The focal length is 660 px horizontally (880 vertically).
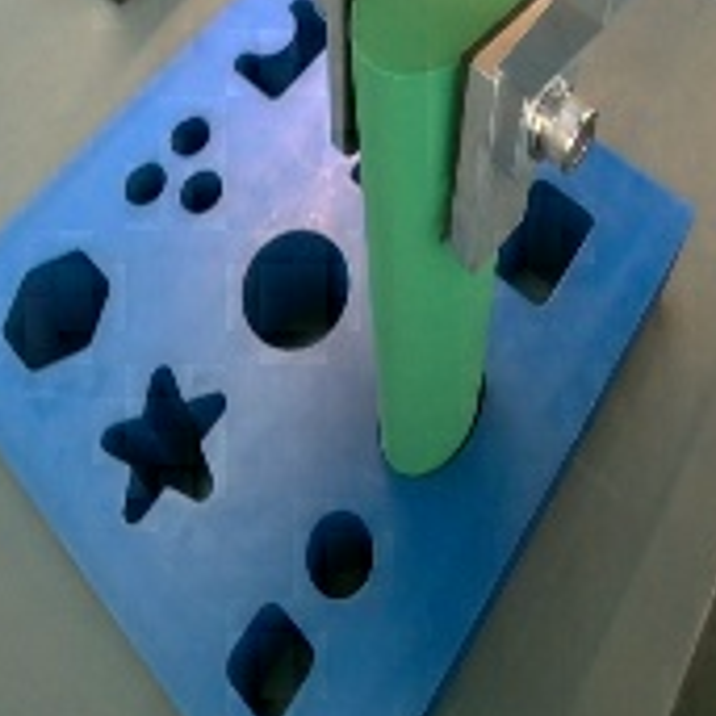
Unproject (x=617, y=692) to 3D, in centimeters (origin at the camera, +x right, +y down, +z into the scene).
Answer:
(9.5, 9.2, 24.1)

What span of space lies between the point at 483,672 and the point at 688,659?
0.248 feet

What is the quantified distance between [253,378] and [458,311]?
4.04 inches

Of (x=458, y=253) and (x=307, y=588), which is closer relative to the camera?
(x=458, y=253)

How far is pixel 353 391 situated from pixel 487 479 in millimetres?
53

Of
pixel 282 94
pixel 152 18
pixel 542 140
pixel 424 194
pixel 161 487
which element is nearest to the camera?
pixel 542 140

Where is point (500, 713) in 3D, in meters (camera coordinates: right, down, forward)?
(0.052, 0.097, 0.242)

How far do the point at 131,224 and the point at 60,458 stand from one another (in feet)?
0.262

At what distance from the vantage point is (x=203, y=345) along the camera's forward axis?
0.830 feet

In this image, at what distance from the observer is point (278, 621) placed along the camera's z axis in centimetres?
22.1

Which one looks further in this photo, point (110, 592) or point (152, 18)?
point (152, 18)

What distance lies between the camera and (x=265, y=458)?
0.233 m

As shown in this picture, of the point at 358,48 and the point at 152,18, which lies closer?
the point at 358,48

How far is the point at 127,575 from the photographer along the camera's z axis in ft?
0.728

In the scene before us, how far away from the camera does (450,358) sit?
0.180m

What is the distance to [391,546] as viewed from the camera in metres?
0.218

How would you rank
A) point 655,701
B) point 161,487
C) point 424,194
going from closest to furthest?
point 424,194 → point 655,701 → point 161,487

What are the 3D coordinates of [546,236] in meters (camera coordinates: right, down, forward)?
(0.087, -0.042, 0.298)

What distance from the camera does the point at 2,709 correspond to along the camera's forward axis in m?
0.259

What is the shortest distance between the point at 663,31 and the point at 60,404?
0.346 meters

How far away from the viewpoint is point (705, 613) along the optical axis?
0.247 m

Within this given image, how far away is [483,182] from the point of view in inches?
4.74

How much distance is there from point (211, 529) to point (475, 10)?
0.158m
